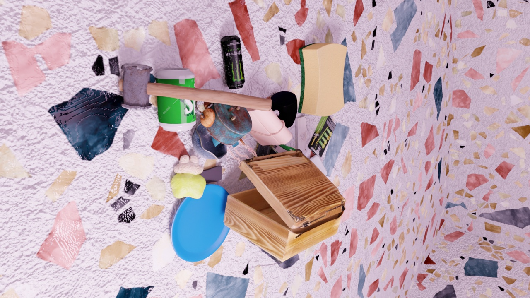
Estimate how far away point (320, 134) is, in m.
1.457
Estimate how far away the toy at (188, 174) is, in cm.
98.5
